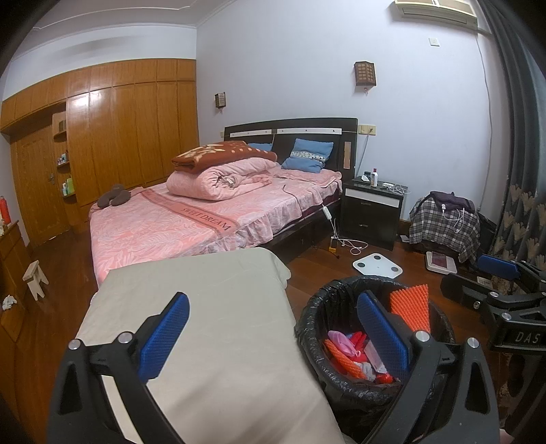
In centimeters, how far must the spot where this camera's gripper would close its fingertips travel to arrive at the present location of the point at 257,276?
42.2

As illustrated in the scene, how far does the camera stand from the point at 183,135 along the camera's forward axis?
9.902 feet

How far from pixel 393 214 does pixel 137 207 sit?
1.91 meters

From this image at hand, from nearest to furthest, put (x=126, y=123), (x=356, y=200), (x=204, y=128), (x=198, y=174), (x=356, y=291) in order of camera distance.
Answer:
(x=356, y=291) < (x=198, y=174) < (x=356, y=200) < (x=126, y=123) < (x=204, y=128)

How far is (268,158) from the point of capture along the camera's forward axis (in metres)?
1.53

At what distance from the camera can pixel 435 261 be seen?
3.976ft

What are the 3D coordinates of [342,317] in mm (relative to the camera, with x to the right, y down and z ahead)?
(168, 204, 458)

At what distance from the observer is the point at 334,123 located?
5.625 feet

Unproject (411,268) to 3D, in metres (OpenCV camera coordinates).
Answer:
(0.991, 0.257, 1.245)

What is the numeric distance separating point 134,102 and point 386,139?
333.5 cm

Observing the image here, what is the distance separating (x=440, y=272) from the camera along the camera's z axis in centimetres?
113.6

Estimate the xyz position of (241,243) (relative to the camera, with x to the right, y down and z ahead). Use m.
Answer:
(-0.160, 0.056, 1.064)

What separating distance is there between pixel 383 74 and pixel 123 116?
3.29m

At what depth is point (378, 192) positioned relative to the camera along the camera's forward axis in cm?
138.3

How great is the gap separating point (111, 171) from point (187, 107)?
1.65 metres

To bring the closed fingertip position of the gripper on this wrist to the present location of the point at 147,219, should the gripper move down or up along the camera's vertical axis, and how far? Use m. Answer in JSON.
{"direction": "up", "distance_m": 0.114}

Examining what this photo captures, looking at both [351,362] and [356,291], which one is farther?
[356,291]

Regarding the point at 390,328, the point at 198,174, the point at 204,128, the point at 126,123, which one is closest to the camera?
the point at 390,328

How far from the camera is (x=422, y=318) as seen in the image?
35.0cm

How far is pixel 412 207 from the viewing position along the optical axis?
1541mm

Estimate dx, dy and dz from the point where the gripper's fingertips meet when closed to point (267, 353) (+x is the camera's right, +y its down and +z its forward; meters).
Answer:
(-0.010, 0.183, 0.202)

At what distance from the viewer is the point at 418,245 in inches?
54.57

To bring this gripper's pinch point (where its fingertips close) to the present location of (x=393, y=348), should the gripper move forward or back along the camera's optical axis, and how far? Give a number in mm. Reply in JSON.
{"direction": "back", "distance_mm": 62}

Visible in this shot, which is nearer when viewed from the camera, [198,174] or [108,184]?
[198,174]

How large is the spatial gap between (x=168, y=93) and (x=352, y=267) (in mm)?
3532

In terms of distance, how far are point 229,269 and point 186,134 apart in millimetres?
3339

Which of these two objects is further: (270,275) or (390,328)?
(270,275)
